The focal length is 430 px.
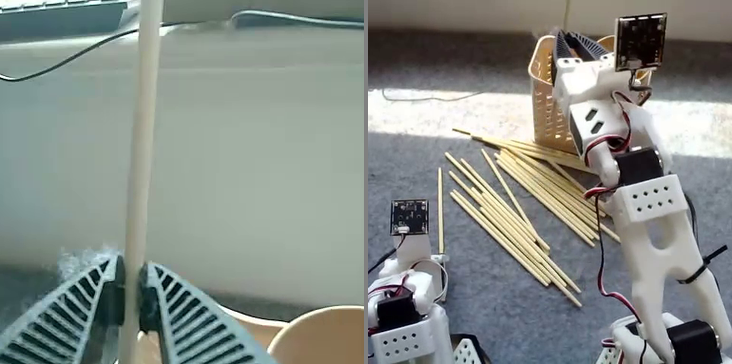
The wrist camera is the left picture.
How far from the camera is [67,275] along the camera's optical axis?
51.7 centimetres

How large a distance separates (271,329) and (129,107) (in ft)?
0.755

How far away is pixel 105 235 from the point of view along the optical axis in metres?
0.467

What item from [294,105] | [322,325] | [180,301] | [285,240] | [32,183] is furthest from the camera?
[32,183]

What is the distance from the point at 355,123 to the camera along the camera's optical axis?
330 millimetres

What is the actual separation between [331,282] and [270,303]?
0.218 ft

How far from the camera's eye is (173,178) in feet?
1.326

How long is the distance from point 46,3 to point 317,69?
215mm

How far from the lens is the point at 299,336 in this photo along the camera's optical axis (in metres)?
0.184

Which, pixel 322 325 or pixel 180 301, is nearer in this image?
pixel 180 301

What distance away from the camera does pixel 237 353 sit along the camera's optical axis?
0.292 ft

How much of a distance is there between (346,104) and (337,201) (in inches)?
3.40

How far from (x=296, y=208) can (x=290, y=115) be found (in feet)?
0.290

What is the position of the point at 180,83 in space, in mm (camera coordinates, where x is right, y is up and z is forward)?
(-2, 80, 346)

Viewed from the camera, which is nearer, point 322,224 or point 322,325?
point 322,325

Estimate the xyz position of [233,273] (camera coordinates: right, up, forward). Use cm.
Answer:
(5.3, -9.4, 44.1)

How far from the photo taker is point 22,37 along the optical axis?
13.71 inches

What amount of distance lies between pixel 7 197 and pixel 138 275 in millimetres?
402

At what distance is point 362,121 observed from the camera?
1.076ft

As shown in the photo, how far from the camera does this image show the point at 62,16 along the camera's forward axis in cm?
33.5

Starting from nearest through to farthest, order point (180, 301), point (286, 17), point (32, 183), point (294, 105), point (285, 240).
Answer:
1. point (180, 301)
2. point (286, 17)
3. point (294, 105)
4. point (285, 240)
5. point (32, 183)

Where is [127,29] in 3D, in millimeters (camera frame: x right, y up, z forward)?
(-41, 116, 325)

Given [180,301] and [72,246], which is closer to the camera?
[180,301]
